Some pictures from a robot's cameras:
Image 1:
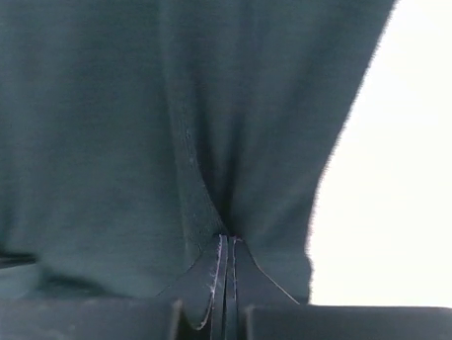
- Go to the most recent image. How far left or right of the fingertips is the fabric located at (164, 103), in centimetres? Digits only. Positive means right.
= -2.2
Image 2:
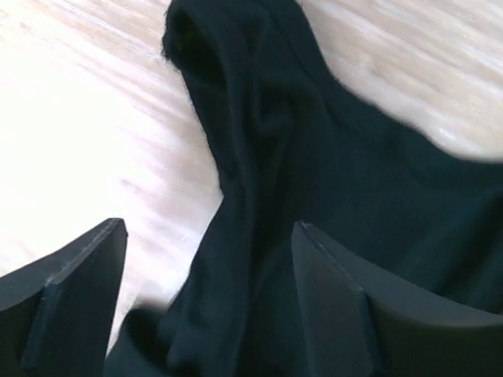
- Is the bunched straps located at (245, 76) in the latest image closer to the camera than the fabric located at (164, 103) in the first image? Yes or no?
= no
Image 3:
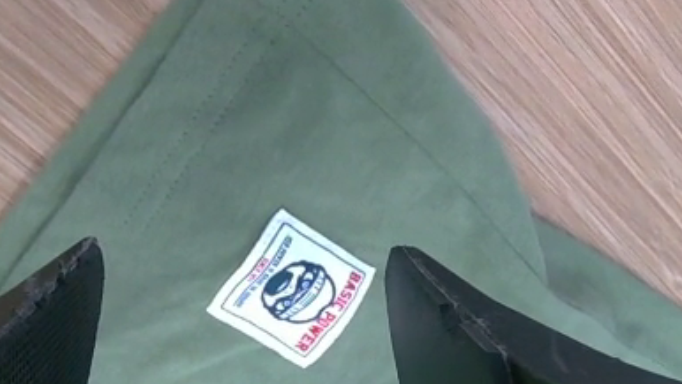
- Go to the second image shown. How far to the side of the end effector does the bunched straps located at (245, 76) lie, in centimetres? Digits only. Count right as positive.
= 1.6
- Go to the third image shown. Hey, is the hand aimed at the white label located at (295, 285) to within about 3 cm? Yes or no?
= no
